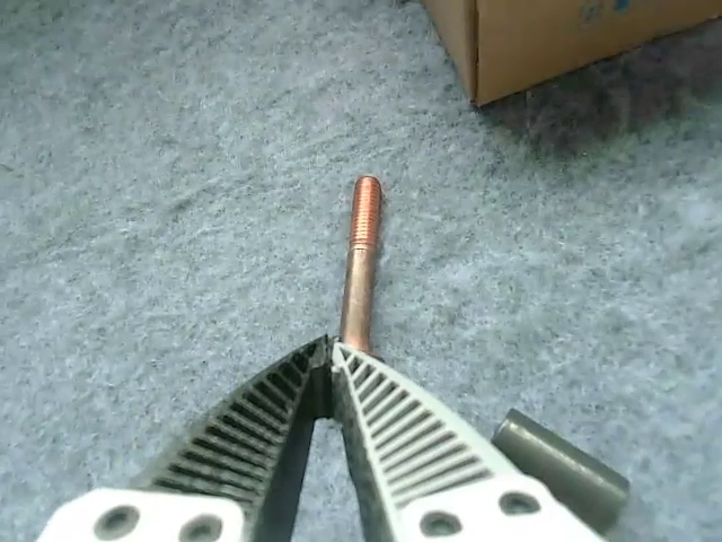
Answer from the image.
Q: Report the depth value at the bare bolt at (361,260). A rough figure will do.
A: 17 cm.
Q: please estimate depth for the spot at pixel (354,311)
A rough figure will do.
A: 16 cm.
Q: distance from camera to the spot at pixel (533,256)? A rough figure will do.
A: 17 cm.
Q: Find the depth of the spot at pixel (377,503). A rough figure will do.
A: 8 cm.
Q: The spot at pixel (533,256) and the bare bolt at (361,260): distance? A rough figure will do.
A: 6 cm.
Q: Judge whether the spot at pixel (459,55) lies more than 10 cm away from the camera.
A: Yes.
